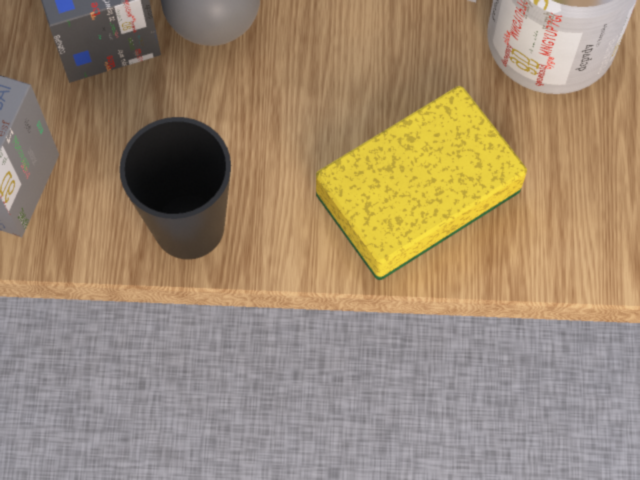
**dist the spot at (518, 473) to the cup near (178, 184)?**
30 inches

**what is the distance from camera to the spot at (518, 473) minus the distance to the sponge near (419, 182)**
26 inches

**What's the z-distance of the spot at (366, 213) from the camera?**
36 inches

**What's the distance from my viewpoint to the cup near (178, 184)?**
36 inches

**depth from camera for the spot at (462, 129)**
36 inches

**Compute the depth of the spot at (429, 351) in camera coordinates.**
63 inches

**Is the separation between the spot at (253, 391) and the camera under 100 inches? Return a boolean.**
true

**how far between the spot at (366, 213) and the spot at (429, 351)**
29 inches

